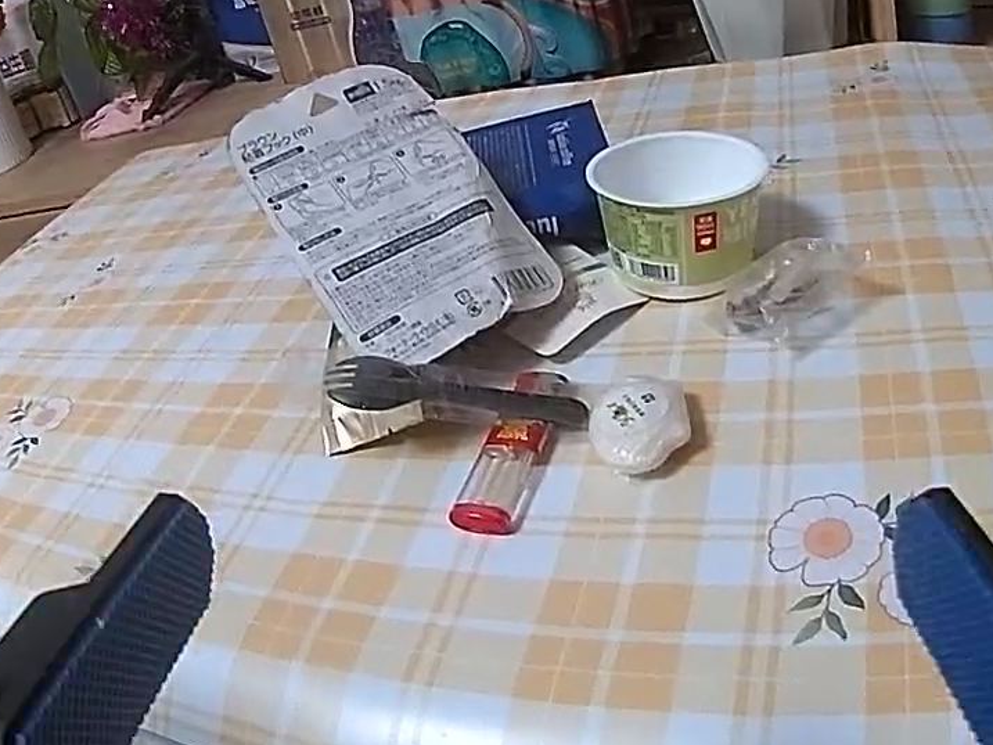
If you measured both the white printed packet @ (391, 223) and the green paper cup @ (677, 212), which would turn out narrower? The green paper cup.
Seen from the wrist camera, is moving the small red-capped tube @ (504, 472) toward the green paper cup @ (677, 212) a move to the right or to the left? Right.
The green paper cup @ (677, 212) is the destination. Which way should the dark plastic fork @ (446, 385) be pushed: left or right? Right.
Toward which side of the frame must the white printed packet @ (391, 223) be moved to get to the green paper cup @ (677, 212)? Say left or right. Right.
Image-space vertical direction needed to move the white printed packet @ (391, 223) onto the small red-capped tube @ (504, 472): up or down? Down.
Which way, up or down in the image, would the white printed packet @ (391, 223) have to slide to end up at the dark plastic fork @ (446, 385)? Down.
